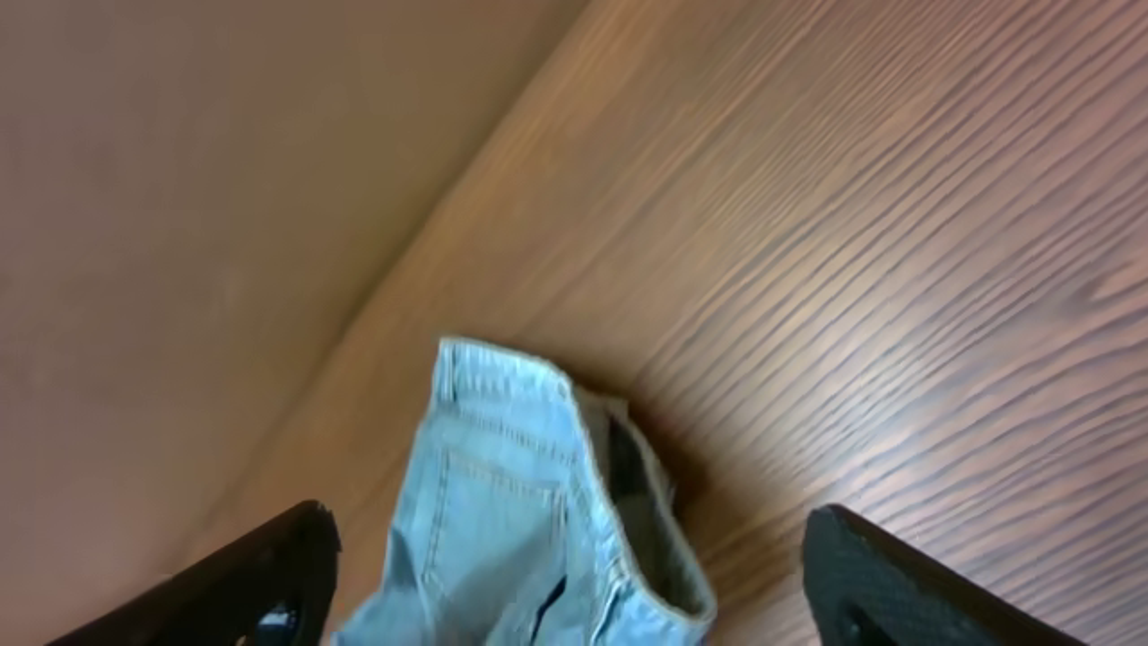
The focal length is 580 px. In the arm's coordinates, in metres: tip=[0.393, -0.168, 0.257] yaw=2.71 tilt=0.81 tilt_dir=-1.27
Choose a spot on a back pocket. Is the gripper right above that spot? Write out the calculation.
Back pocket: pixel (495, 532)
Where the gripper would land: (859, 442)
Offset right in the picture ≈ -0.258 m
Offset up in the picture ≈ -0.078 m
Picture right, in the arm's axes = (cos(yaw), sin(yaw)) = (cos(2.71), sin(2.71)) = (-0.908, 0.418)
Picture up, in the arm's axes = (-sin(yaw), cos(yaw)) = (-0.418, -0.908)
Move = offset right * picture right + offset up * picture up = -0.258 * (-0.908, 0.418) + (-0.078) * (-0.418, -0.908) = (0.267, -0.037) m
Goal = tip + move = (0.393, -0.168) + (0.267, -0.037) = (0.660, -0.205) m
Length of the move = sqrt(0.267^2 + (-0.037)^2) = 0.270 m
Lined up (within 0.02 m)? 0.270 >= 0.02, so no
